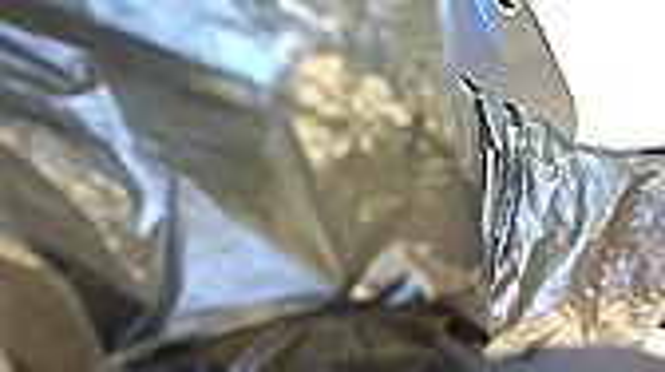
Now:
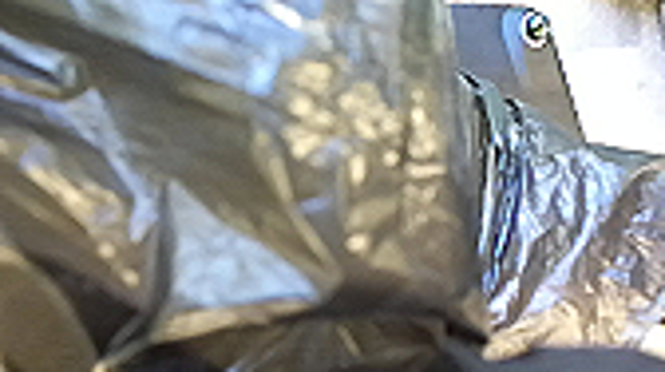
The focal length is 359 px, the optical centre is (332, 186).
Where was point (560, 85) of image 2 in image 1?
[542, 50]
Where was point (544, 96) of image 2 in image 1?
[526, 65]
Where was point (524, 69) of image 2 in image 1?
[502, 39]
